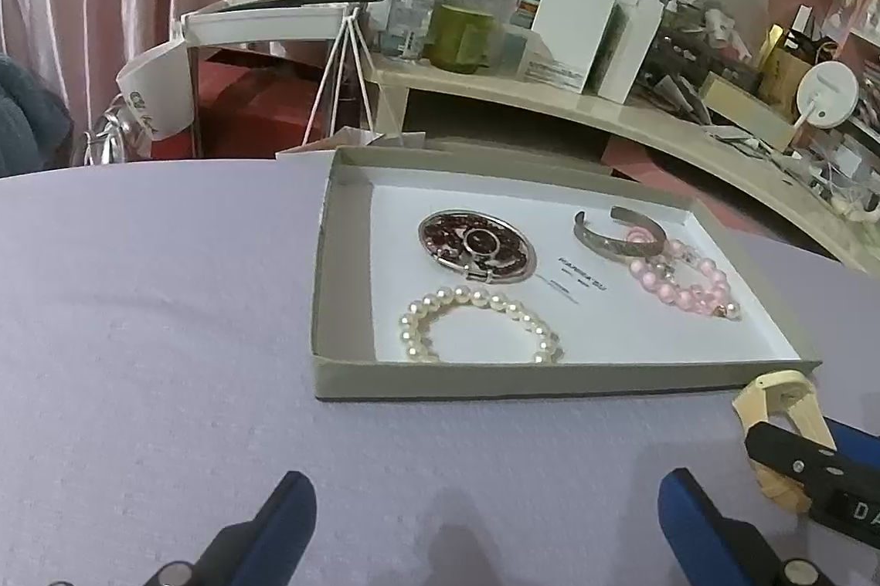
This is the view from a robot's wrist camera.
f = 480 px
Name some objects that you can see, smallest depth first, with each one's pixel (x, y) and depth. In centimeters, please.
shallow gray box: [346, 367], 17.1 cm
white pearl bracelet: [414, 324], 22.0 cm
white box: [616, 337], 25.6 cm
pink bead bracelet: [657, 275], 29.3 cm
silver cuff bracelet: [613, 249], 30.1 cm

